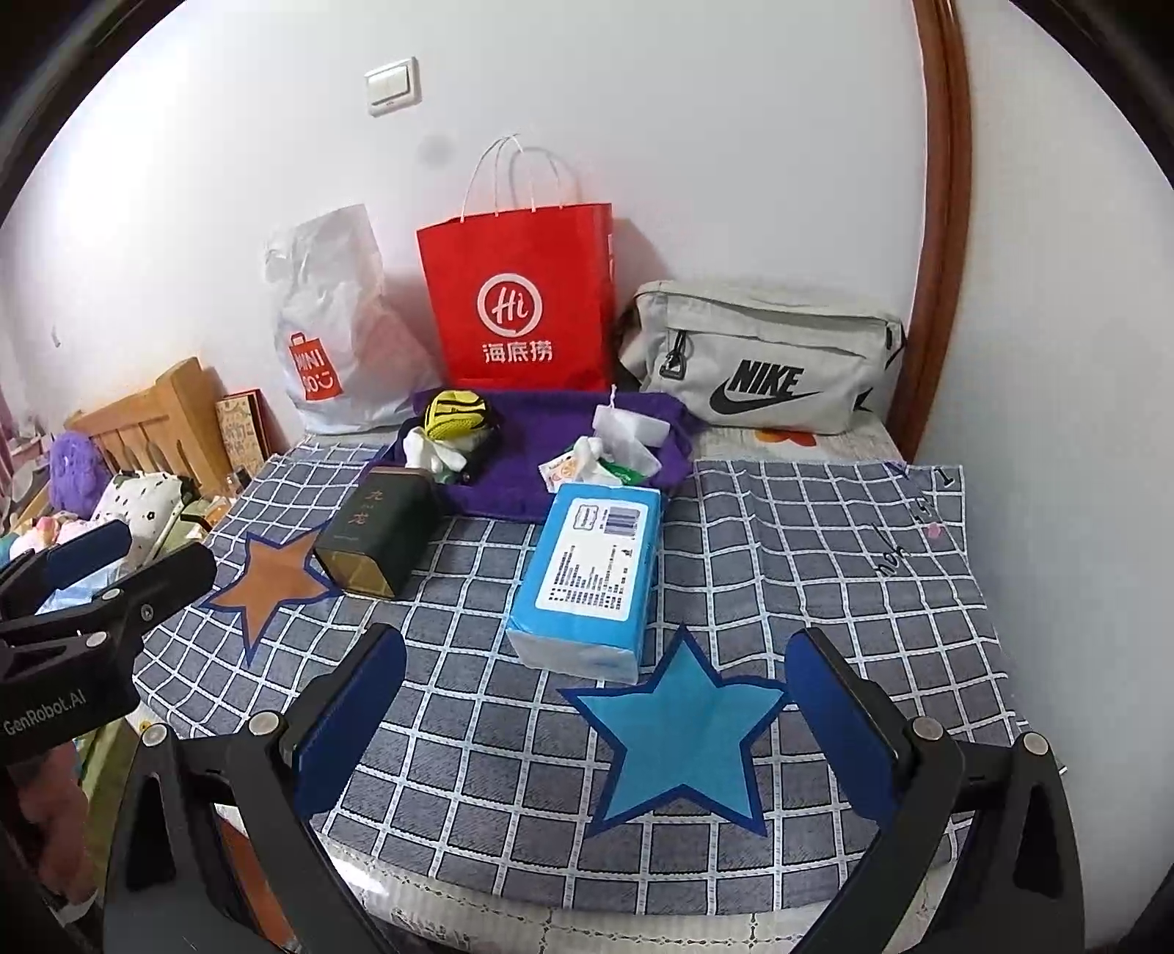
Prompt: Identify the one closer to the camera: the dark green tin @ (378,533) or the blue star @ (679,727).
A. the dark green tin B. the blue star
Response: B. the blue star

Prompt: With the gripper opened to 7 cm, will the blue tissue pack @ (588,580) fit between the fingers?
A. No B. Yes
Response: A. No

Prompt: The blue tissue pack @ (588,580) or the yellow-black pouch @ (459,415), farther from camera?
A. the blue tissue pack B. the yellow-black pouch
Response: B. the yellow-black pouch

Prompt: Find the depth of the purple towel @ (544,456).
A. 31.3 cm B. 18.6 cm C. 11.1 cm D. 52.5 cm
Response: D. 52.5 cm

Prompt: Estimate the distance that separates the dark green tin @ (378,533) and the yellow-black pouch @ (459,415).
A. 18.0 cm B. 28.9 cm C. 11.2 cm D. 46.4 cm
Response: A. 18.0 cm

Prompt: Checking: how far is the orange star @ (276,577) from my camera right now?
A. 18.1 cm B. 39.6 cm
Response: B. 39.6 cm

